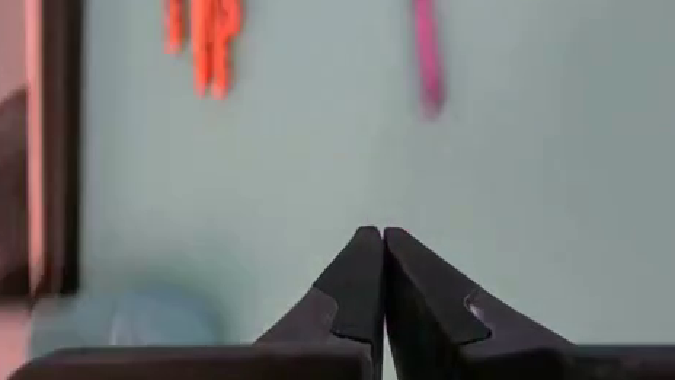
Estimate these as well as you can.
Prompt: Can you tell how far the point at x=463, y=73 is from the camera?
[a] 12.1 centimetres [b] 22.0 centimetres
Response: b

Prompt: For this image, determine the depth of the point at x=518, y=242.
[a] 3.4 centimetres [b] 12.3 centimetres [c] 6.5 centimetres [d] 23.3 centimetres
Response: d

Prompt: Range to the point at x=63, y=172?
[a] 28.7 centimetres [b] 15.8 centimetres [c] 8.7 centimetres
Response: a

